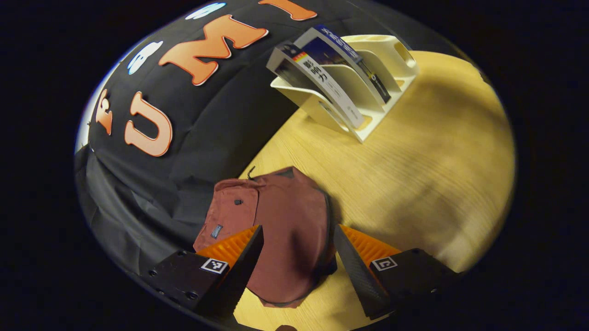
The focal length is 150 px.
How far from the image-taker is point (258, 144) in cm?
51.4

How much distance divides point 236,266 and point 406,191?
0.645ft

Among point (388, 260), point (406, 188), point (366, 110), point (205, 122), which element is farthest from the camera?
point (205, 122)

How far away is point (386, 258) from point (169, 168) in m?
0.674

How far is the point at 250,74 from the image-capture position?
339 mm

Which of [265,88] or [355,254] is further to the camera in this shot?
[265,88]

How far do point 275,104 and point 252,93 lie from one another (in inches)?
3.55

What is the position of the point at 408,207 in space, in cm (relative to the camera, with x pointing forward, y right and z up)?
(13.1, 13.7, -5.1)

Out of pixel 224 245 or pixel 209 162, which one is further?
pixel 209 162

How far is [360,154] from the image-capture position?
0.223 m

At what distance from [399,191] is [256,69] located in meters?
0.482

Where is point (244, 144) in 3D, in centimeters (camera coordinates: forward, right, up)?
(49.4, -17.6, 10.3)

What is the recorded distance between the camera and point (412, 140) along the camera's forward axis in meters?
0.161

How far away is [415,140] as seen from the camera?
0.517 feet

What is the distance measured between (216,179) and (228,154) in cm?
13.7

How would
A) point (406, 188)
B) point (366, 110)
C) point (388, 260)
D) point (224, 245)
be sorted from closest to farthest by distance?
1. point (388, 260)
2. point (224, 245)
3. point (406, 188)
4. point (366, 110)

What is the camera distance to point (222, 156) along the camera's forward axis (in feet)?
1.617

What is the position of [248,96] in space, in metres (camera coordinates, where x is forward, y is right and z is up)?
(0.389, -0.139, 0.257)

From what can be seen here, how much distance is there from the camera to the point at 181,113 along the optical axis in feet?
1.081

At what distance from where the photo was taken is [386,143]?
0.640ft

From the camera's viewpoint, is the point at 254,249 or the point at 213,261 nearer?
the point at 213,261

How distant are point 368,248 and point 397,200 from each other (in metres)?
0.097

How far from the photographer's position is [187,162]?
1.482ft
